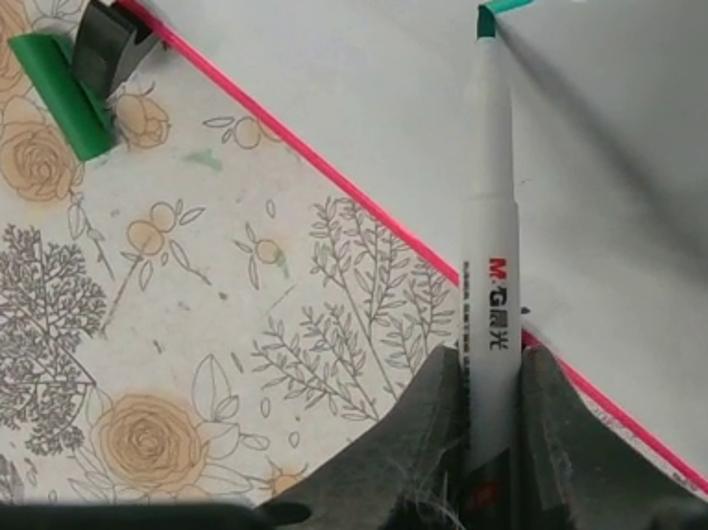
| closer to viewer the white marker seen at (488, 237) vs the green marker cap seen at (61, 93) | the white marker |
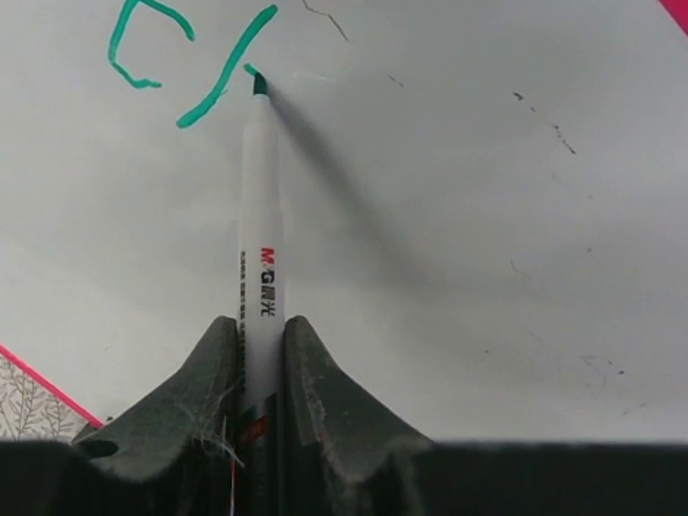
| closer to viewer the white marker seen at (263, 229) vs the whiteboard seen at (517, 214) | the white marker |
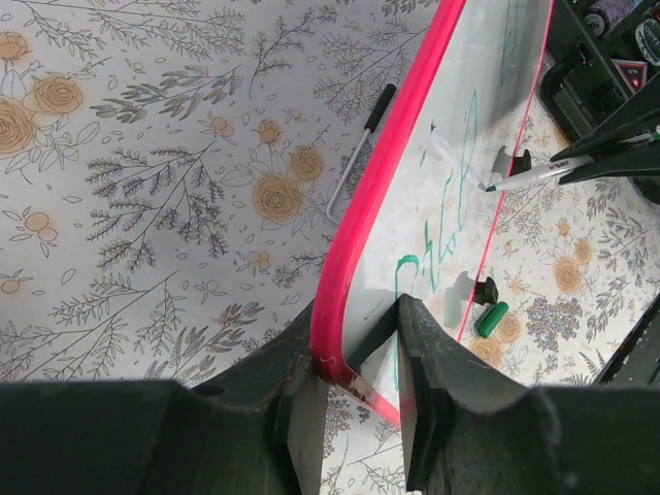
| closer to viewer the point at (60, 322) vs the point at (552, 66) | the point at (60, 322) |
